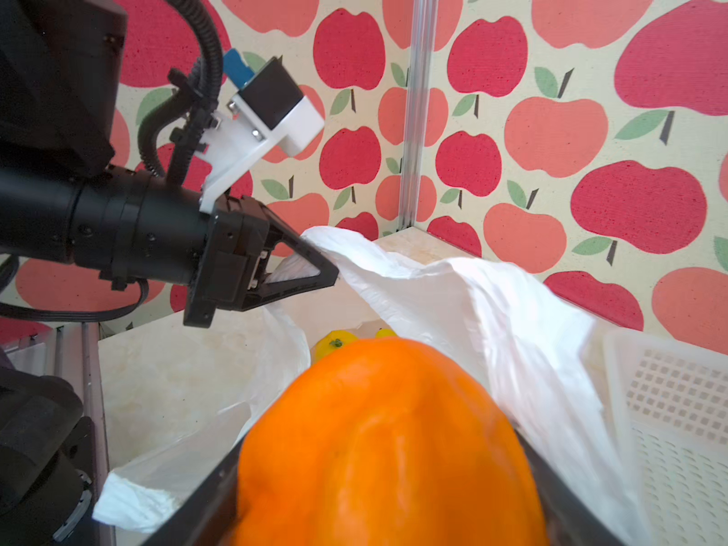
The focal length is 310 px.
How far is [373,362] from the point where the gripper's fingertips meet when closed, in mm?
37

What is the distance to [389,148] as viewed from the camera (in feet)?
2.605

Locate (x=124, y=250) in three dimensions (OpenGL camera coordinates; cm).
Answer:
(-13.1, 1.2, -17.4)

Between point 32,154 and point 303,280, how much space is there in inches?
6.07

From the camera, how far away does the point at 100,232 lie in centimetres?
17.0

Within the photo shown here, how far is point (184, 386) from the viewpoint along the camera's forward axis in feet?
1.418

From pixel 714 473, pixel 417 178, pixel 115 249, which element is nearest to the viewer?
pixel 115 249

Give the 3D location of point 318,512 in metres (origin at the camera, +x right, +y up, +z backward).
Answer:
(-0.008, -0.040, -0.057)

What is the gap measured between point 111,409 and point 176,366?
0.079 metres

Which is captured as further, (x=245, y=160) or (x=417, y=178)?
(x=417, y=178)

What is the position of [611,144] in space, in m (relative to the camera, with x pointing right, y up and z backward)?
(0.431, 0.209, -0.502)

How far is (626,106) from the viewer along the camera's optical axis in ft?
1.550

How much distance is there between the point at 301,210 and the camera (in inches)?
27.72

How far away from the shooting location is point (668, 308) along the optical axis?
19.80 inches

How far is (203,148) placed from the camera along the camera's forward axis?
0.189 m

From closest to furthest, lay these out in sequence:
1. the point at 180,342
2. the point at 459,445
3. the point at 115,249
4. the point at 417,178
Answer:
the point at 459,445, the point at 115,249, the point at 180,342, the point at 417,178

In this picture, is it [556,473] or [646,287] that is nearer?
[556,473]

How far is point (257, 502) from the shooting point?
6.4 cm

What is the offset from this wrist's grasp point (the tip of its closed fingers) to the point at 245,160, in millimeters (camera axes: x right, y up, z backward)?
(-77, 112, -94)

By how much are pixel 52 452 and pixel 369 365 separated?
0.331m

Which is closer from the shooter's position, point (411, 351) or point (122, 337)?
point (411, 351)

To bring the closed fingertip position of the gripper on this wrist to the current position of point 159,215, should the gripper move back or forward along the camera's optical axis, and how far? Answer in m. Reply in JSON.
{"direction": "forward", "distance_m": 0.083}

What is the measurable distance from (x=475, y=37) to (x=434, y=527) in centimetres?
80.0

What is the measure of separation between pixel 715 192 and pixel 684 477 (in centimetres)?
37.6

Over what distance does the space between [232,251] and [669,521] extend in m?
0.461

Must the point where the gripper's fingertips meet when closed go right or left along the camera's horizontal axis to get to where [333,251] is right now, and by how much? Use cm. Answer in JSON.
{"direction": "left", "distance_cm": 2.6}

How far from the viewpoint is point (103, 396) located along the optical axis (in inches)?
16.57
